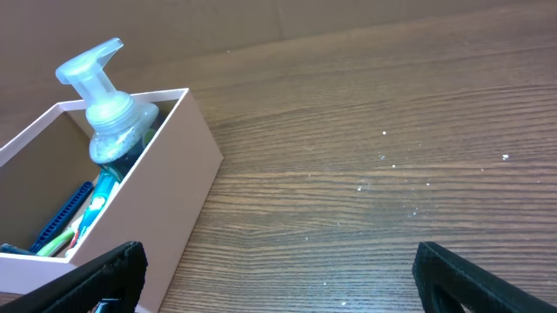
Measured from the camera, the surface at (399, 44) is 0.471 m away.
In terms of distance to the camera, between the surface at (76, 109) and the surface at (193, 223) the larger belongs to the surface at (76, 109).
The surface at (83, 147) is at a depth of 0.368 m.
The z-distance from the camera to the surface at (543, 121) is 0.290 m.
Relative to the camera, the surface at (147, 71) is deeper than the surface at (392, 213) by 0.374 m.
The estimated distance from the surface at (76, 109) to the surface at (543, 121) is 0.523 m.
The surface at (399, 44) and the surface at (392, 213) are 0.337 m apart.
